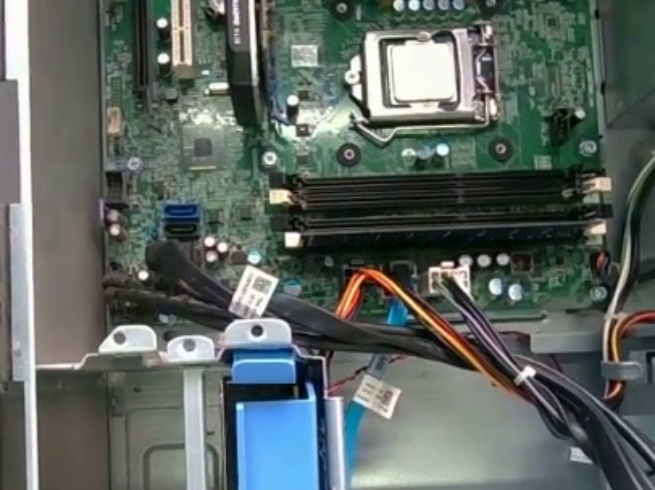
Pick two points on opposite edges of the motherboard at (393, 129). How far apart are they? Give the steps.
Actual span ≈ 24.4 cm
Opposite edges: (105, 129), (599, 129)
Apparent span = 599 - 105 = 494 px
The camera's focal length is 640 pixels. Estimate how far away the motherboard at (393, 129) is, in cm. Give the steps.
Depth = focal length * actual span / apparent span = 640 * 24.4 / 494 = 31.6 cm
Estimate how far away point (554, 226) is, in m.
0.289
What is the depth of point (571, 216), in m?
0.300
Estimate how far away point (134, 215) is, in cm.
30.8
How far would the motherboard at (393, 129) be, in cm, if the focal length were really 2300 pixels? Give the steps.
Depth = focal length * actual span / apparent span = 2300 * 24.4 / 494 = 113.6 cm
